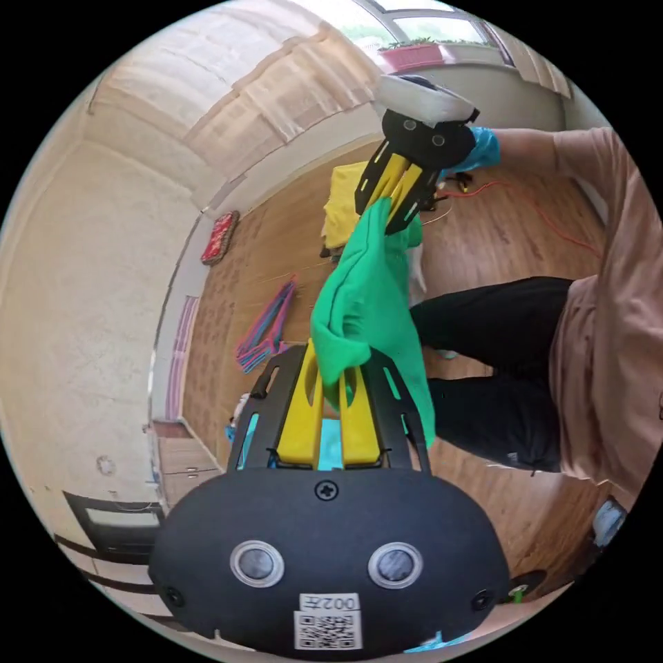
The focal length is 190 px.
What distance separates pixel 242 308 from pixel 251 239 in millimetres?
606

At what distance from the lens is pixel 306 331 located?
2.446ft

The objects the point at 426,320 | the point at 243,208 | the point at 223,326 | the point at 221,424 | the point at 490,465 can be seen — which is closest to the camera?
the point at 426,320

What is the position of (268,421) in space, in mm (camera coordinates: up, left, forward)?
(-33, 26, 70)

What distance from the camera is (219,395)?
3.562 feet

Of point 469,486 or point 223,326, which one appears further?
point 223,326

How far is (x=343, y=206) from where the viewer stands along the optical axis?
0.512 meters

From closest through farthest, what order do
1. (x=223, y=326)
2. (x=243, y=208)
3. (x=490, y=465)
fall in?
1. (x=490, y=465)
2. (x=223, y=326)
3. (x=243, y=208)

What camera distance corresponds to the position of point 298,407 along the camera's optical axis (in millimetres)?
77

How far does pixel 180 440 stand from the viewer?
47.93 inches

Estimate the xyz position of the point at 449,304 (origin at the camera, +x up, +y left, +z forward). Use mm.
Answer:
(80, -273, 421)

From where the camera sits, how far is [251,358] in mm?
839

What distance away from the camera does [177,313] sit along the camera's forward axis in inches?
61.39

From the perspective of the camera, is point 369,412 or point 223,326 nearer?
point 369,412

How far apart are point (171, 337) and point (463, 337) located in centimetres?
221.2

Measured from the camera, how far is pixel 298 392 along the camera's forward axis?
8.4 cm

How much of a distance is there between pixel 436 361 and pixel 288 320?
2.506ft

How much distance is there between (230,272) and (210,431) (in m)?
1.205

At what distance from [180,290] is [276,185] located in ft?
4.477

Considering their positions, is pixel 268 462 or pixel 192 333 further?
pixel 192 333

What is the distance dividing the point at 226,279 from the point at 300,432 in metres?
1.658

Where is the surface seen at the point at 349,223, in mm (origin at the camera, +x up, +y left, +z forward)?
(323, -39, 500)

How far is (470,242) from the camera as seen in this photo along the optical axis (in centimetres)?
92.0
